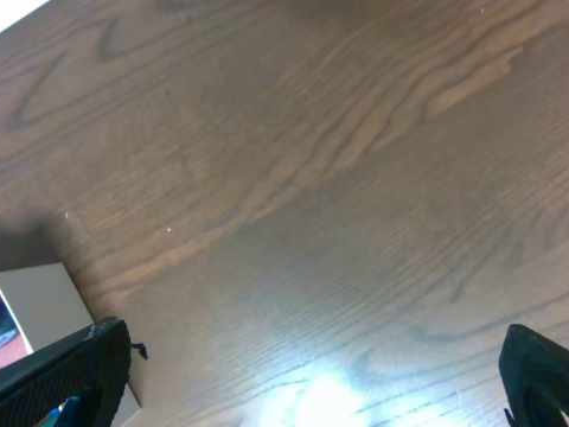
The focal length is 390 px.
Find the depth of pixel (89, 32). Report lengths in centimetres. 46.1 centimetres
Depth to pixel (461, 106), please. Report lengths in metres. 0.392 metres
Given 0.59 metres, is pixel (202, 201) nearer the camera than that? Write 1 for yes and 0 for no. 1
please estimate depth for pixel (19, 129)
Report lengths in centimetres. 47.4 centimetres
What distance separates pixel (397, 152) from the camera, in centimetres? 40.2 centimetres
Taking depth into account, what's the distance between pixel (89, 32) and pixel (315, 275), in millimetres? 385 millimetres
